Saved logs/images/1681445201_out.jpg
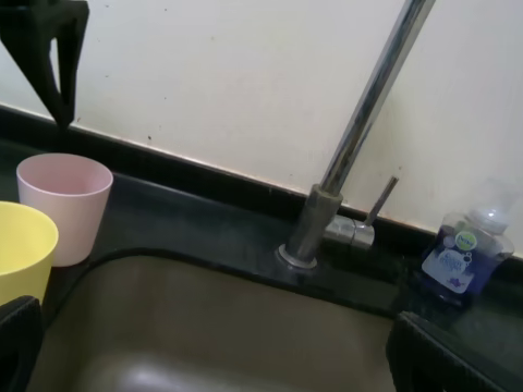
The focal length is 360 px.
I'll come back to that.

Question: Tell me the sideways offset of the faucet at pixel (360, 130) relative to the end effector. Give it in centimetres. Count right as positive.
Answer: +14.8

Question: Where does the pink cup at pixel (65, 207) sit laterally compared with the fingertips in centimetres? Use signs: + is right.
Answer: -12.6

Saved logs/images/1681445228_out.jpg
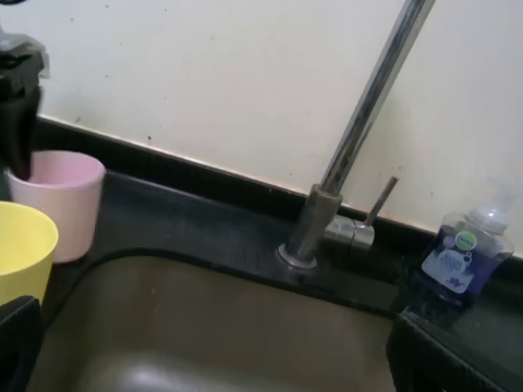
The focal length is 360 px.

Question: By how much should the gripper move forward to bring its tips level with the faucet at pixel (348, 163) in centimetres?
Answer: 30.2

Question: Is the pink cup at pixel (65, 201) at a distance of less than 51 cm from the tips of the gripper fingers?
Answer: Yes.

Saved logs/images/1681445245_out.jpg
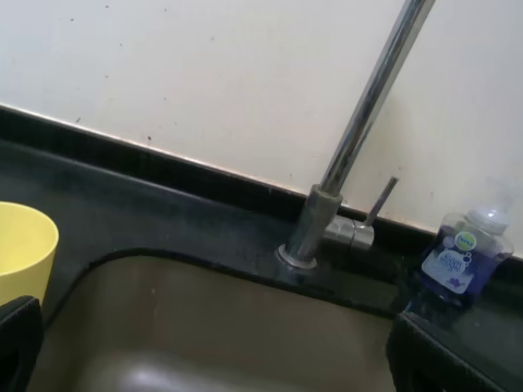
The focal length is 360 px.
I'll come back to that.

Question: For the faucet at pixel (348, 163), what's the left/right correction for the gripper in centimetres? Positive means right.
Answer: +14.2

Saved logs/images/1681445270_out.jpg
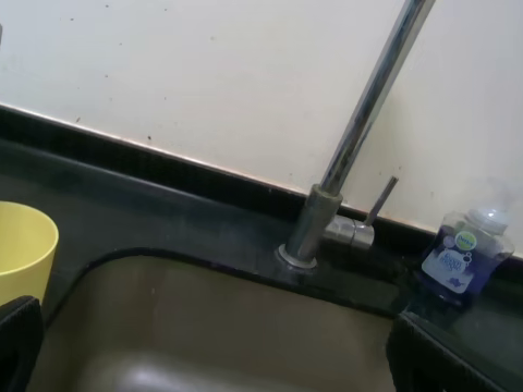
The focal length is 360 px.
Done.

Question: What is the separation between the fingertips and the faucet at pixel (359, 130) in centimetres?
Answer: 33.9

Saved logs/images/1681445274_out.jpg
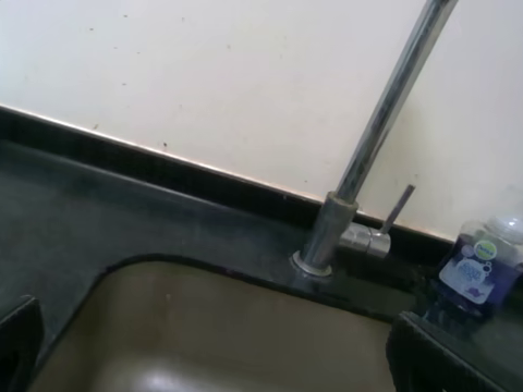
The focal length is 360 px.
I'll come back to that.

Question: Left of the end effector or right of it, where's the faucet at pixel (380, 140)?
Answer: right

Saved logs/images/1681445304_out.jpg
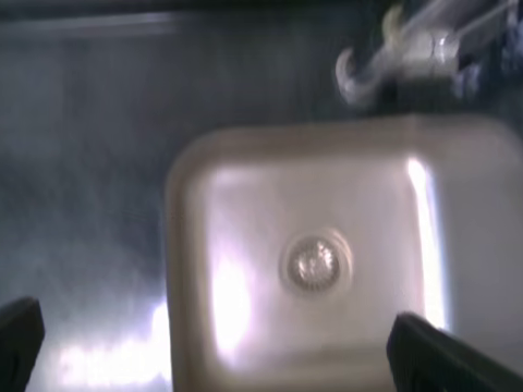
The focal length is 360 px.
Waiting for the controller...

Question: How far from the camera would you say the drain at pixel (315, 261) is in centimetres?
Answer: 39.9

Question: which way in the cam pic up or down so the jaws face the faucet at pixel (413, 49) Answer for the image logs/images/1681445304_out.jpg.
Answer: up

